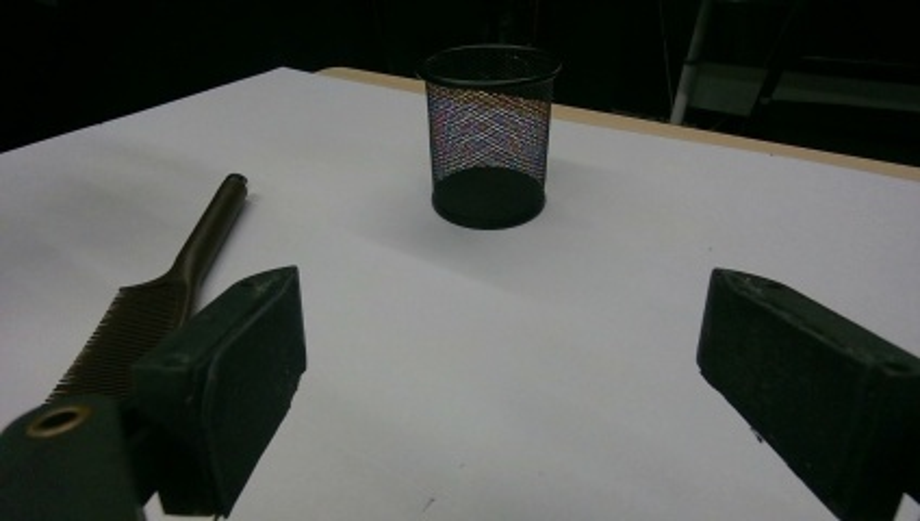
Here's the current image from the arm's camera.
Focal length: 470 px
A gripper sweeps horizontally across the image from the right edge to the left edge. Which does it pass first, the comb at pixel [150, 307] or the cup? the cup
With the photo rotated by one half turn, is the comb to the left or right of the cup? right
